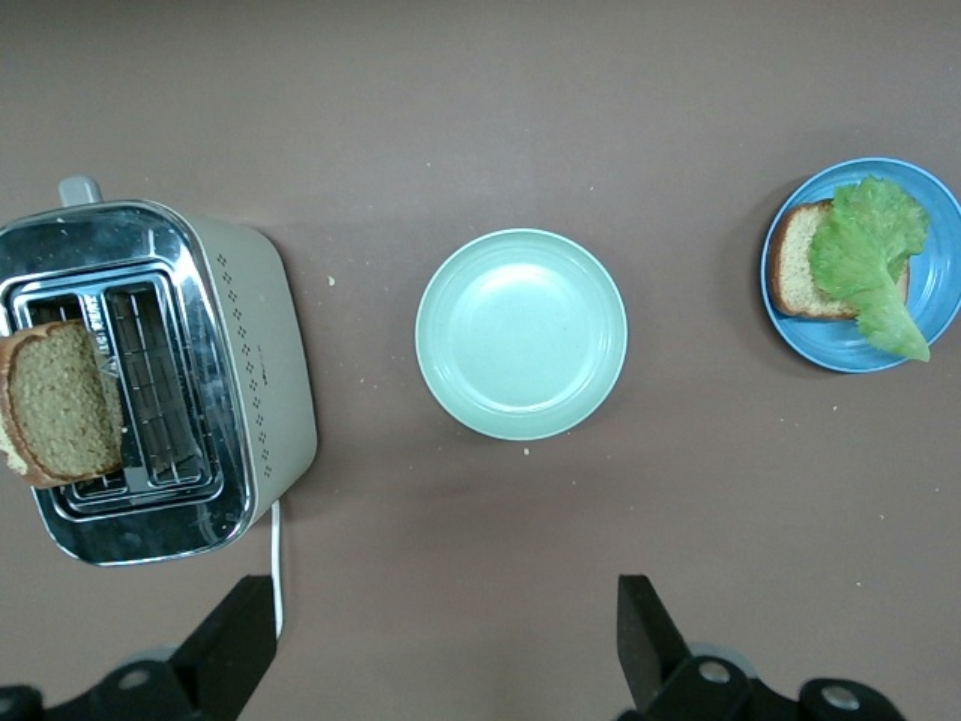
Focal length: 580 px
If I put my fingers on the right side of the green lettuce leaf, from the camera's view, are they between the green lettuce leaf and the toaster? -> no
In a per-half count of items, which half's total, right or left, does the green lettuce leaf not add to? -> left
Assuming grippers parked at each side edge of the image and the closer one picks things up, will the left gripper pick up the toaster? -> yes
